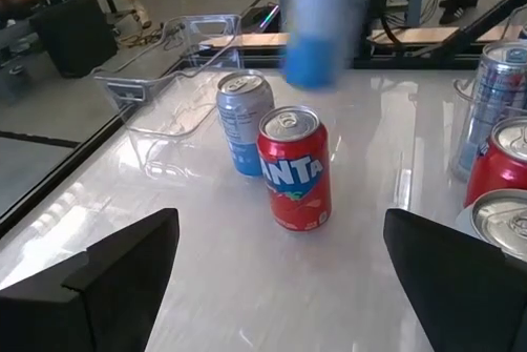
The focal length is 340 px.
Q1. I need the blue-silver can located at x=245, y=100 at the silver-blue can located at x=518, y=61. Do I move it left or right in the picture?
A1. right

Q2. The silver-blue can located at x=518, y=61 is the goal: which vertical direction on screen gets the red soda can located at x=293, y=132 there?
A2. up

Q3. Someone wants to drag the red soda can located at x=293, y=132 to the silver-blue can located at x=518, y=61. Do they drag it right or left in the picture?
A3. right

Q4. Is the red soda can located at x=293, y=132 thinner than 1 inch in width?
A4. no

